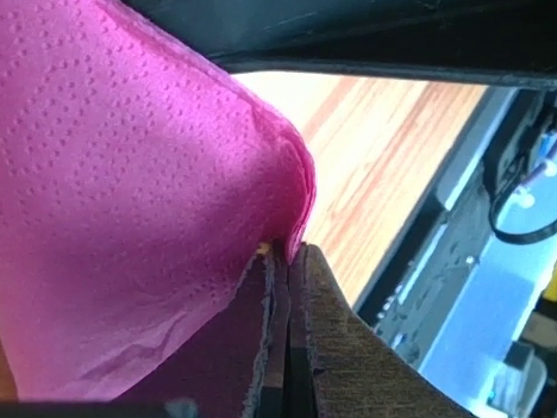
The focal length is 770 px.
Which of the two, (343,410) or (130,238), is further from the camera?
(130,238)

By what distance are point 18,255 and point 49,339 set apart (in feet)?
0.062

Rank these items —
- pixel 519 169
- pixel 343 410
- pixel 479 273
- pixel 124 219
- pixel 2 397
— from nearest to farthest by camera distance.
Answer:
pixel 343 410, pixel 124 219, pixel 2 397, pixel 519 169, pixel 479 273

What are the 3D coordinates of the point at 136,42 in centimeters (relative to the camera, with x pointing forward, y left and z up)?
(10.4, 1.9, 2.3)

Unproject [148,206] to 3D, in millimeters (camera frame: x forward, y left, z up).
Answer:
(119, 20, 0)

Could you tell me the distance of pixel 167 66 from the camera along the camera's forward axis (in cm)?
10.7

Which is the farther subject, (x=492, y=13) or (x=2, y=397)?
(x=2, y=397)

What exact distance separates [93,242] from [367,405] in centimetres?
6.1

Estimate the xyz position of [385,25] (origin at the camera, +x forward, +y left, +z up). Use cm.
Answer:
(12.3, -1.7, 3.0)

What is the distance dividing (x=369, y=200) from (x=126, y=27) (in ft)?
0.675

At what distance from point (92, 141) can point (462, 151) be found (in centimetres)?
30.8

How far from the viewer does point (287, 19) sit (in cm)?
11.9

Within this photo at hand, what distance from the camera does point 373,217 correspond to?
12.26 inches

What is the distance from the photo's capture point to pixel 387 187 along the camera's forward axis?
12.27 inches

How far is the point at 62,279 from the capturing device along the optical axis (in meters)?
0.127

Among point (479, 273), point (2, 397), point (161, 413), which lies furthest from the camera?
point (479, 273)

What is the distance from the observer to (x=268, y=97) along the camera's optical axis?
0.653ft

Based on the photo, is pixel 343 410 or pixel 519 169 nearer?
pixel 343 410

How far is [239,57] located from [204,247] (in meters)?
0.031

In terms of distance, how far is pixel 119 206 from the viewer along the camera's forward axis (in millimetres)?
118

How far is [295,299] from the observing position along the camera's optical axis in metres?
0.112

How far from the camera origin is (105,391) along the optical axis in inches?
5.58
